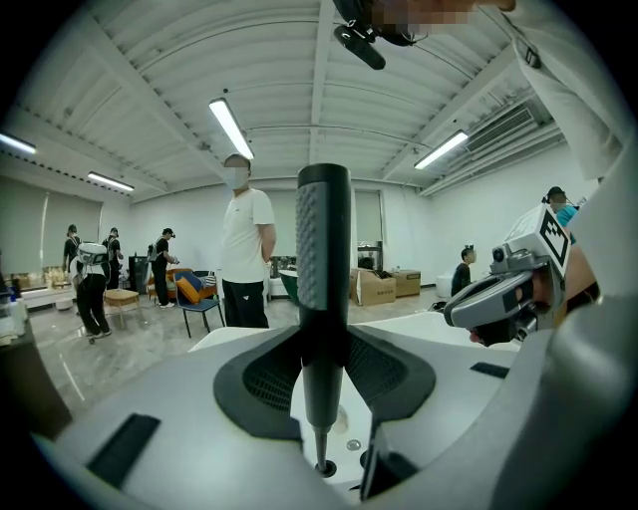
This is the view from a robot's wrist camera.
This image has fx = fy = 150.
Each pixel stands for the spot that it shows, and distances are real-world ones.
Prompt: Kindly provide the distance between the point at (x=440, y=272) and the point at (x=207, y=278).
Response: roughly 569.2 cm

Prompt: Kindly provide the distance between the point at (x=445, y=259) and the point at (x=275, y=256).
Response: roughly 438.5 cm

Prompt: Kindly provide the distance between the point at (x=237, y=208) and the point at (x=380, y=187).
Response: roughly 359.5 cm

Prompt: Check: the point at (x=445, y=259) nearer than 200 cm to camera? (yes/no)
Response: no

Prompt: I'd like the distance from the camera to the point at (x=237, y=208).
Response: roughly 87.8 cm

